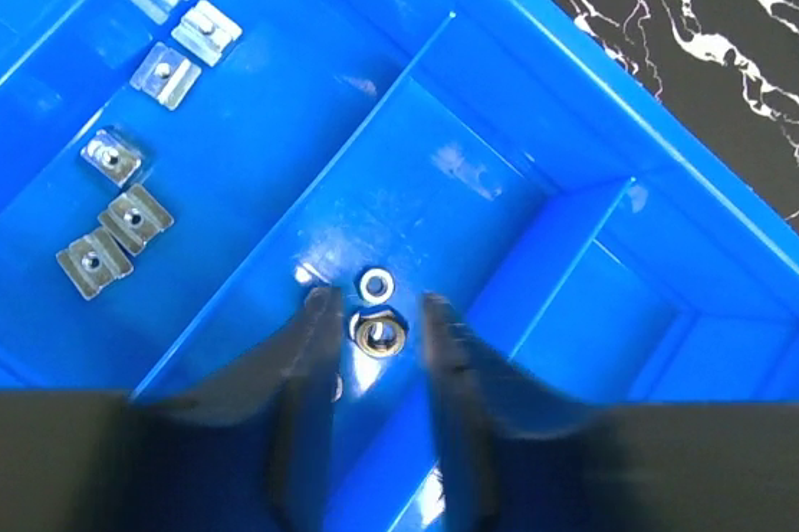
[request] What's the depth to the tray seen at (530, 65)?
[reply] That's 6.9 in.
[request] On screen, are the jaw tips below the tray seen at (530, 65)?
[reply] Yes.
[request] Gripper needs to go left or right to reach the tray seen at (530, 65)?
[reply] Right, no doubt.
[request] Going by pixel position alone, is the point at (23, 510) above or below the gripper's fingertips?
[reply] In the image, the point at (23, 510) is below the gripper's fingertips.
